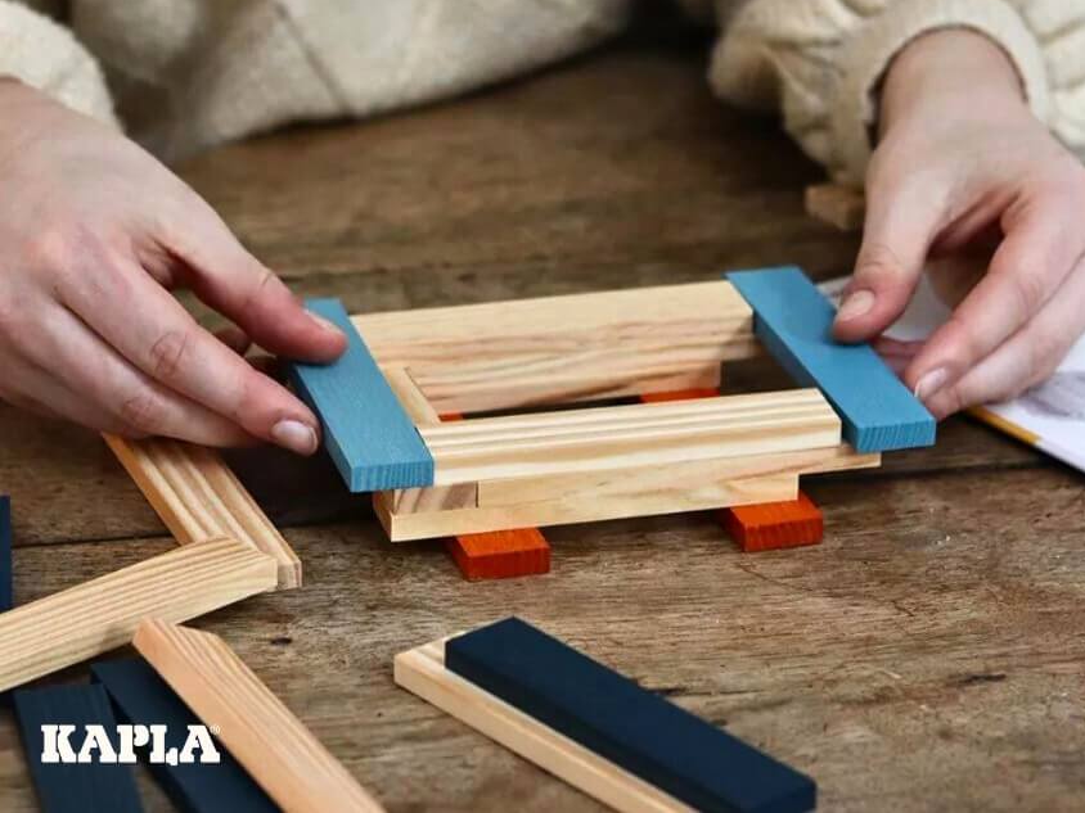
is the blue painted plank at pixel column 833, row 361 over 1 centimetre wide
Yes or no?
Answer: yes
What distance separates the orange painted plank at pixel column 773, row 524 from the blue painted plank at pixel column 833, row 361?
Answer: 7 centimetres
